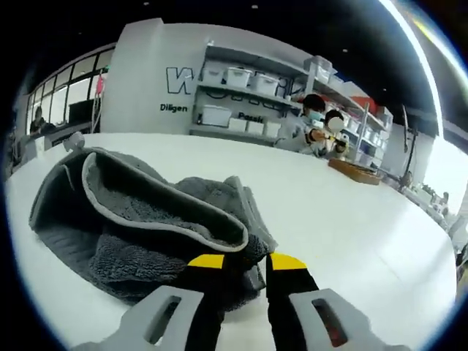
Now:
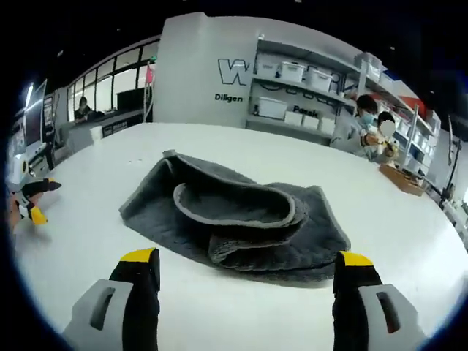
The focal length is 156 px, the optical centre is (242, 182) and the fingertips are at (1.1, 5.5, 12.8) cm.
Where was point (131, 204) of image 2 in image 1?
[37, 210]
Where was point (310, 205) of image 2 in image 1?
[220, 200]
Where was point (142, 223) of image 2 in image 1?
[50, 235]
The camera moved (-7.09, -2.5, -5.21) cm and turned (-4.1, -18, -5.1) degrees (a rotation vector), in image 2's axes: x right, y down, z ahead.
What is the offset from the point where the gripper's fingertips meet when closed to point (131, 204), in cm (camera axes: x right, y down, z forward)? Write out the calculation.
In image 1: (37, 210)
Lens distortion: too large to triangulate
Depth by eye ≈ 20.0 cm
Right of the camera ≈ -17.6 cm
Down from the camera ≈ 3.5 cm
Offset = (right, down, depth) − fingertips = (-17.6, 3.5, 20.0) − (1.1, 5.5, 12.8) = (-18.7, -2.0, 7.2) cm
Between the fingers? no
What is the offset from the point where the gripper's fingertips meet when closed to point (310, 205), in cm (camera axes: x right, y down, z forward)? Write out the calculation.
In image 1: (220, 200)
Lens distortion: too large to triangulate
Depth by eye ≈ 23.0 cm
Right of the camera ≈ 10.9 cm
Down from the camera ≈ 3.6 cm
Offset = (right, down, depth) − fingertips = (10.9, 3.6, 23.0) − (1.1, 5.5, 12.8) = (9.8, -1.9, 10.2) cm
Between the fingers? no
